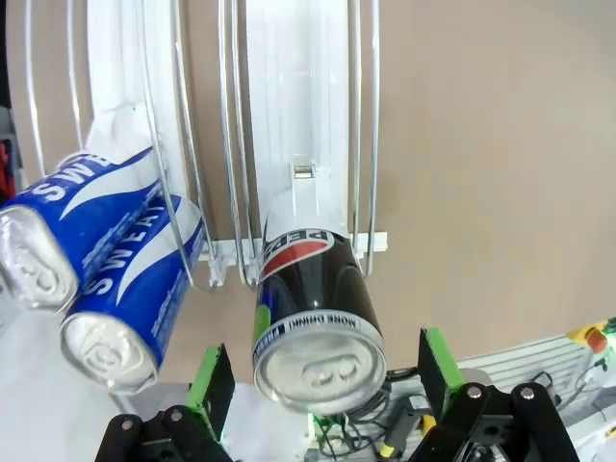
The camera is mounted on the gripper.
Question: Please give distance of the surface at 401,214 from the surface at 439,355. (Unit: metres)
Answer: Close to 0.167 metres.

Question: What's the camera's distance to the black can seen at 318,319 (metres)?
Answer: Looks like 0.128 metres.

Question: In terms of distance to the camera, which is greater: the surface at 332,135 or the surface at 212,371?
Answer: That's the surface at 332,135.

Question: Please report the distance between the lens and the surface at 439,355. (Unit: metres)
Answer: Roughly 0.115 metres.

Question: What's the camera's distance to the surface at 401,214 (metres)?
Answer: The surface at 401,214 sits about 0.268 metres away.

